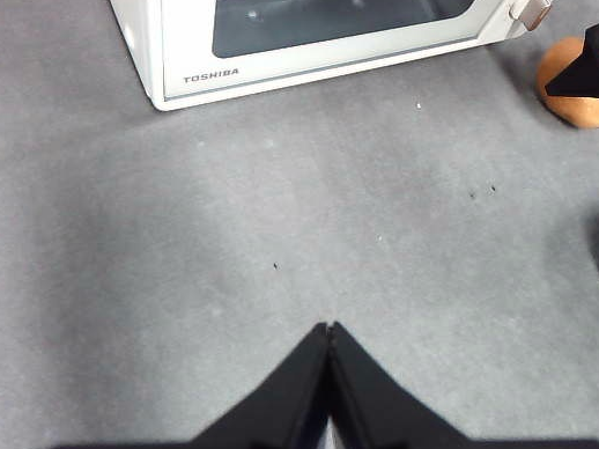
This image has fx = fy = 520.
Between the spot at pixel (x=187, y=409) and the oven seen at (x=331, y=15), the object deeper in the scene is the oven seen at (x=331, y=15).
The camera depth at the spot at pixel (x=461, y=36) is 479 millimeters.
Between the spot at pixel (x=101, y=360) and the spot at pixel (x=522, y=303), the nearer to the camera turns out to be the spot at pixel (x=101, y=360).
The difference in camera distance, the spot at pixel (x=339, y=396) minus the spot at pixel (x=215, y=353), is -261 millimeters.
